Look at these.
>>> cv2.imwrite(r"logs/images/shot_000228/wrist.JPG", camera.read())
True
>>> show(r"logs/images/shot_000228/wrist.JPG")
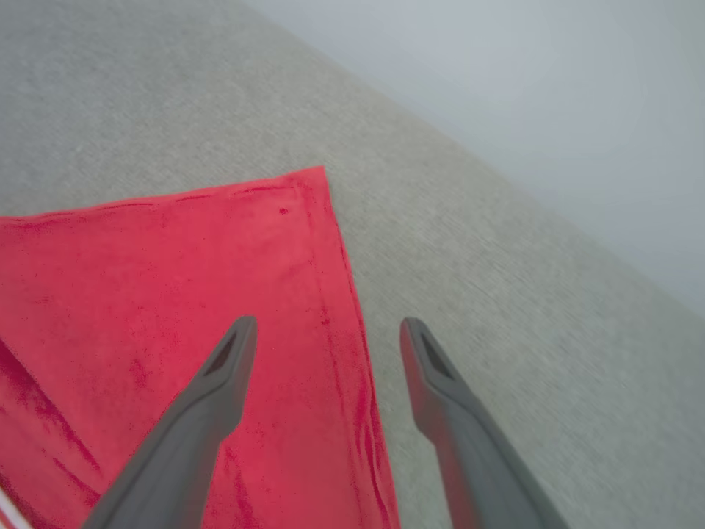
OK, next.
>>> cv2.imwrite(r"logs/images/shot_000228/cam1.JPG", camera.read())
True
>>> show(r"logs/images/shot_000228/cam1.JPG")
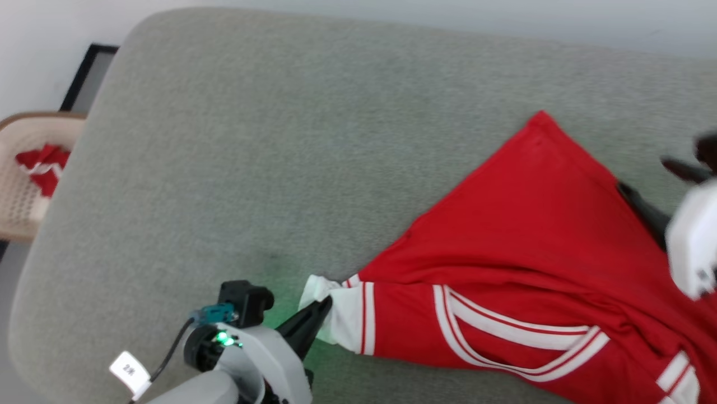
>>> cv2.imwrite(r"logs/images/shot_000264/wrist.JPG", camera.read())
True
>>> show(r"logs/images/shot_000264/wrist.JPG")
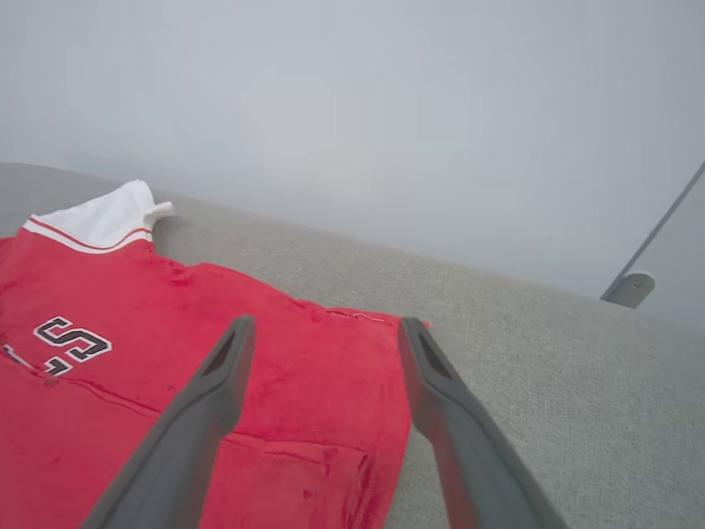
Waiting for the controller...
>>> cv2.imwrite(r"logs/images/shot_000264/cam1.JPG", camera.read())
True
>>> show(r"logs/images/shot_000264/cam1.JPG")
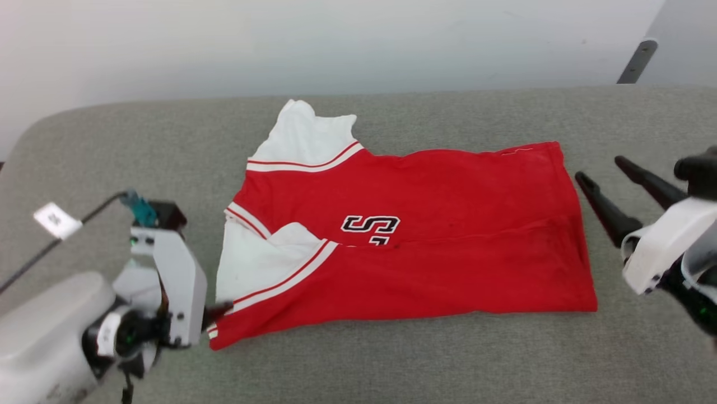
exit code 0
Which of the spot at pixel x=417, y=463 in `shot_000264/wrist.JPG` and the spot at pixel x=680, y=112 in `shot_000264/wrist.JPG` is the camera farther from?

The spot at pixel x=680, y=112 in `shot_000264/wrist.JPG` is the farther one.

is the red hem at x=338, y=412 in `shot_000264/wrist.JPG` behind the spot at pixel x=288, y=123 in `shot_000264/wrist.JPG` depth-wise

no

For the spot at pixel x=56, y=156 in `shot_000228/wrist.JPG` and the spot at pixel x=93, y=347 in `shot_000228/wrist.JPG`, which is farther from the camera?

I think the spot at pixel x=56, y=156 in `shot_000228/wrist.JPG`.

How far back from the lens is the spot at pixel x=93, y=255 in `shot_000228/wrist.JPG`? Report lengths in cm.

Around 19.3 centimeters.

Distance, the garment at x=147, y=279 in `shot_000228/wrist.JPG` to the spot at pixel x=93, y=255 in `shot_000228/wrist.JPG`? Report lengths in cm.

roughly 3.5 centimeters

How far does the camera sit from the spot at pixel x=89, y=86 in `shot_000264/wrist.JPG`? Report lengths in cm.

Roughly 54.8 centimeters from the viewpoint.

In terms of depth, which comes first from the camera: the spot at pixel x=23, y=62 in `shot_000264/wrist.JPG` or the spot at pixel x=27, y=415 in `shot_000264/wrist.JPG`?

I'd say the spot at pixel x=27, y=415 in `shot_000264/wrist.JPG`.

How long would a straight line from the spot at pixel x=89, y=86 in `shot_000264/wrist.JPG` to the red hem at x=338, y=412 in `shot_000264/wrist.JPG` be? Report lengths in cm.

They're about 64.6 centimeters apart.

